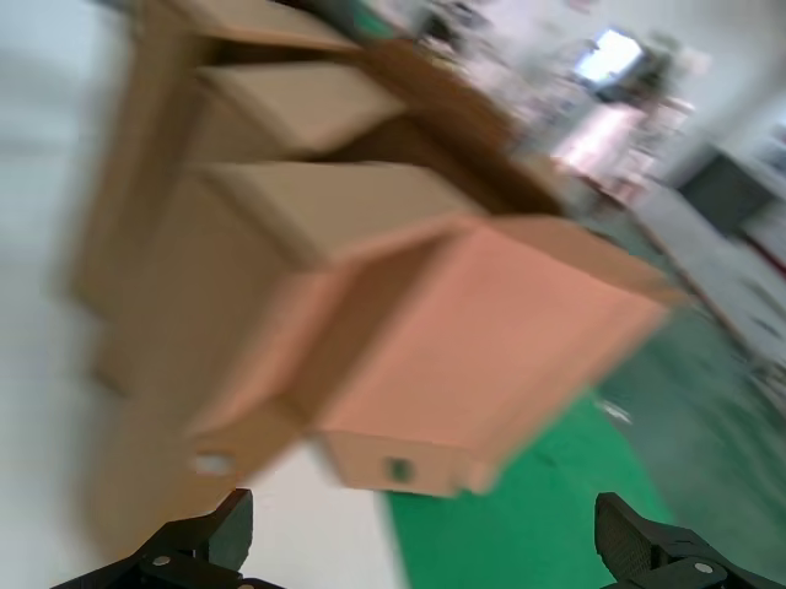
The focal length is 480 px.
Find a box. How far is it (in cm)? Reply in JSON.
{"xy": [528, 306], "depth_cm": 35.7}
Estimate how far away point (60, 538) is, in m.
0.260
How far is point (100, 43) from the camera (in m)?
0.583
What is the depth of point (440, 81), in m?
0.355
